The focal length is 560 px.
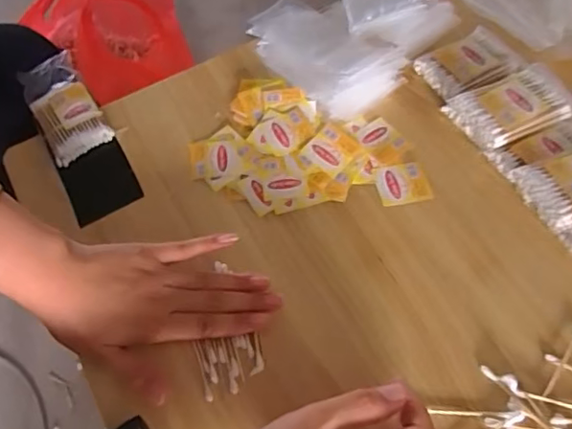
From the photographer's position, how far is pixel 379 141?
52.5cm

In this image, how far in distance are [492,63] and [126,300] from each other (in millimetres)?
397

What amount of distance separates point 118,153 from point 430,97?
0.300 metres

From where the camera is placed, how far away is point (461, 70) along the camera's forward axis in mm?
547

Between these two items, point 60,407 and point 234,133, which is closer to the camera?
point 234,133

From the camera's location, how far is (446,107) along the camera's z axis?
20.90 inches

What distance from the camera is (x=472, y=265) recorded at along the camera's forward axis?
0.464 m

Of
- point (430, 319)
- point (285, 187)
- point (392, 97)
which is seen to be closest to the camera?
point (430, 319)

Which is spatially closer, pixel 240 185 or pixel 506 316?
pixel 506 316

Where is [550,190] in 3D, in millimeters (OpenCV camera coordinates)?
(199, -19, 461)

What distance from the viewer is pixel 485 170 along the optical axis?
51.0 centimetres

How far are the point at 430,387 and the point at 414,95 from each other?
272 millimetres

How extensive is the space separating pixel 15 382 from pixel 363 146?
752 millimetres

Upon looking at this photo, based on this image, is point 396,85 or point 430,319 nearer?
point 430,319

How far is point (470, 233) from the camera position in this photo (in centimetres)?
47.9

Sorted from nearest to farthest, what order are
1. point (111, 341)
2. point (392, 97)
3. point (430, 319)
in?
point (111, 341), point (430, 319), point (392, 97)

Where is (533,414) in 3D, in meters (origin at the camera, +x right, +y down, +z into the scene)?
(0.164, 0.135, 0.404)

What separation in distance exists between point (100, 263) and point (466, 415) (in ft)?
0.915

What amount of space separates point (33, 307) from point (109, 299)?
53mm

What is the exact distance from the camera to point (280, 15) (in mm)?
578

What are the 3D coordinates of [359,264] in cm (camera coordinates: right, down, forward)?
(5.7, 4.1, 46.4)

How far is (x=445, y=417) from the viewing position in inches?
15.92

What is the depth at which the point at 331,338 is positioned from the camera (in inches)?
17.00
